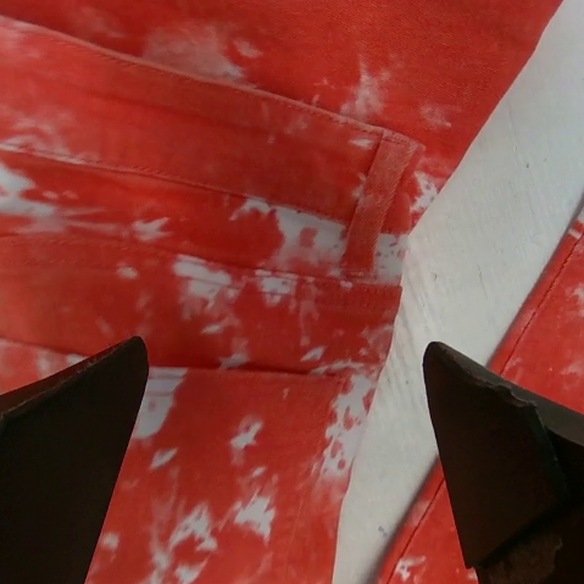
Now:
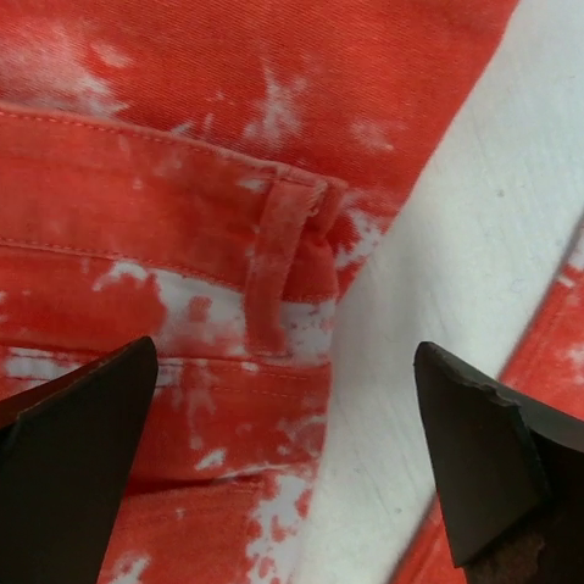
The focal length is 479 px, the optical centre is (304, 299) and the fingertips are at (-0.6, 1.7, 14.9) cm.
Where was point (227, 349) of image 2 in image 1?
[327, 271]
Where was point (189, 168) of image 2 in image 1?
[312, 129]
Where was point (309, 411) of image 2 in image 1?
[384, 321]
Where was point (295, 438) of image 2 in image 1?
[372, 342]
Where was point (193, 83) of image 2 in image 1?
[305, 71]
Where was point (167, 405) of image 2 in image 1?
[286, 309]
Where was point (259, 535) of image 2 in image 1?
[335, 421]
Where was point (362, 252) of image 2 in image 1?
[423, 205]
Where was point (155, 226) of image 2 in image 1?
[280, 172]
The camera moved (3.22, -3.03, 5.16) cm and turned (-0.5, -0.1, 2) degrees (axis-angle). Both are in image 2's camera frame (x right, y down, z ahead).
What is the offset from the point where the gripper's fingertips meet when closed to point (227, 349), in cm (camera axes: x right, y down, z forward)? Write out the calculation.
Same point in image 1: (327, 271)
Lens distortion: small
Without the rotation = (327, 271) rotated by (0.5, 0.1, -2) degrees = (327, 266)
Disparity in x = 327 - 227 = 100 px
Pixels from centre = 327 - 304 = 23 px
Depth = (focal length * move right - pixels from centre * move ahead) / disparity = (479 * 3.22 - 23 * 5.16) / 100 = (1542.38 - 118.68) / 100 = 1423.7 / 100 = 14.2 cm
Right of the camera = (x - centre x) * depth / focal length = (227 - 304) * 14.2 / 479 = -2.3 cm
Down from the camera = (y - centre y) * depth / focal length = (349 - 299) * 14.2 / 479 = 1.5 cm
From the fingertips = (right, down, depth) - fingertips = (-2.3, 1.5, 14.2) - (-0.6, 1.7, 14.9) = (-1.7, -0.2, -0.7) cm
Is that point where the fingertips would close? yes
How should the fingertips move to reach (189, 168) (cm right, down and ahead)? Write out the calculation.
Same point in image 1: (312, 129)
Lens distortion: small
Without the rotation = (312, 129) rotated by (0.5, 0.1, -2) degrees = (307, 124)
Disparity in x = 307 - 189 = 118 px
Pixels from centre = 307 - 304 = 3 px
Depth = (focal length * move right - pixels from centre * move ahead) / disparity = (479 * 3.22 - 3 * 5.16) / 118 = (1542.38 - 15.48) / 118 = 1526.9 / 118 = 12.9 cm
Right of the camera = (x - centre x) * depth / focal length = (189 - 304) * 12.9 / 479 = -3.1 cm
Down from the camera = (y - centre y) * depth / focal length = (168 - 299) * 12.9 / 479 = -3.5 cm
From the fingertips = (right, down, depth) - fingertips = (-3.1, -3.5, 12.9) - (-0.6, 1.7, 14.9) = (-2.5, -5.2, -2.0) cm
Is that point where the fingertips would close? no
